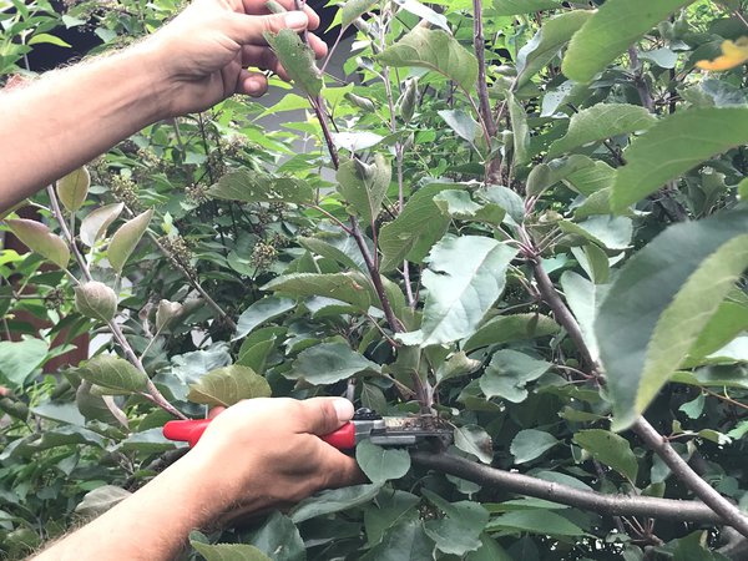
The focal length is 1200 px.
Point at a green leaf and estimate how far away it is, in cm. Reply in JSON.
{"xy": [460, 288], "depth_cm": 66.5}
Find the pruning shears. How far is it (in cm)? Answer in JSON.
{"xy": [348, 430], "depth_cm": 83.9}
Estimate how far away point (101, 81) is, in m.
1.059
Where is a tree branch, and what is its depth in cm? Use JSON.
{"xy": [567, 491], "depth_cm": 77.1}
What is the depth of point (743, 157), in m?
0.938
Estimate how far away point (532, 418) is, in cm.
86.3
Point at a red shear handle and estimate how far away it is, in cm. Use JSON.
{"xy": [201, 426], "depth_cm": 84.4}
